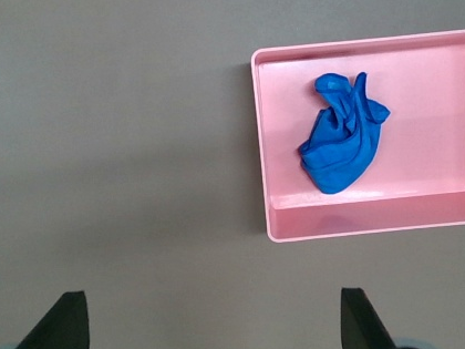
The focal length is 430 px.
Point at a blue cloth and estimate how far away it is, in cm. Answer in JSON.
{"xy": [340, 150], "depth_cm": 58.8}
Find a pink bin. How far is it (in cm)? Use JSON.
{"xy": [445, 167], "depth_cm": 62.4}
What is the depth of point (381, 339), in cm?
11.6
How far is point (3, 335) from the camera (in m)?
0.675
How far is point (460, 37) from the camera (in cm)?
56.0
